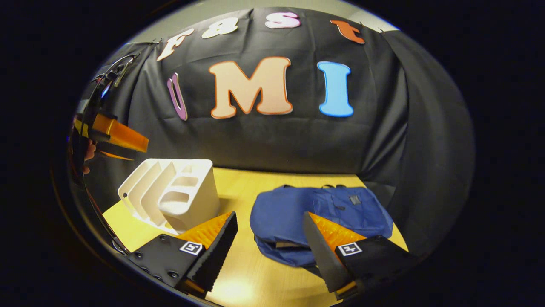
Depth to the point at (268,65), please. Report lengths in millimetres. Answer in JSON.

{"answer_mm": 466}

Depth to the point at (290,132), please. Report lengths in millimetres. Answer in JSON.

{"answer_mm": 595}

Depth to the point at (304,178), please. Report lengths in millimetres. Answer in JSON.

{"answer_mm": 678}

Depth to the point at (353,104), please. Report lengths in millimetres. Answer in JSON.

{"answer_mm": 513}

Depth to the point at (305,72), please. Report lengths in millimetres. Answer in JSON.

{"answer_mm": 477}

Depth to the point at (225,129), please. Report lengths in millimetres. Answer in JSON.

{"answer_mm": 602}

